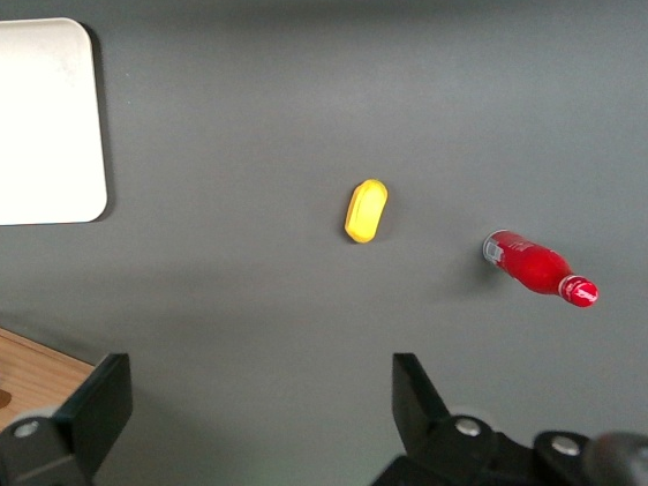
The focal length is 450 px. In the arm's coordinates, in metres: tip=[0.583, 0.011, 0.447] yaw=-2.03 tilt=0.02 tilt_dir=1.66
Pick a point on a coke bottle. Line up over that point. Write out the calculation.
Coke bottle: at (536, 266)
Spot straight below the gripper: (283, 203)
Error right in the picture: about 0.278 m
Error up in the picture: about -0.059 m
Picture right, in the arm's axes = (cos(yaw), sin(yaw)) = (cos(-2.03), sin(-2.03)) = (-0.443, -0.896)
Picture up, in the arm's axes = (-sin(yaw), cos(yaw)) = (0.896, -0.443)
Move = error right * picture right + error up * picture up = 0.278 * (-0.443, -0.896) + (-0.059) * (0.896, -0.443) = (-0.176, -0.223) m
Target = tip + move = (0.583, 0.011) + (-0.176, -0.223) = (0.407, -0.212) m
Length of the move = sqrt((-0.176)^2 + (-0.223)^2) = 0.284 m
Lined up to begin with (within 0.02 m)? 0.284 >= 0.02, so no
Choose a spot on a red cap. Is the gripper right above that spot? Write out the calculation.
Red cap: at (577, 290)
Spot straight below the gripper: (283, 203)
Error right in the picture: about 0.290 m
Error up in the picture: about -0.070 m
Picture right, in the arm's axes = (cos(yaw), sin(yaw)) = (cos(-2.03), sin(-2.03)) = (-0.443, -0.896)
Picture up, in the arm's axes = (-sin(yaw), cos(yaw)) = (0.896, -0.443)
Move = error right * picture right + error up * picture up = 0.290 * (-0.443, -0.896) + (-0.070) * (0.896, -0.443) = (-0.191, -0.229) m
Target = tip + move = (0.583, 0.011) + (-0.191, -0.229) = (0.392, -0.218) m
Length of the move = sqrt((-0.191)^2 + (-0.229)^2) = 0.298 m
Lined up (within 0.02 m)? 0.298 >= 0.02, so no
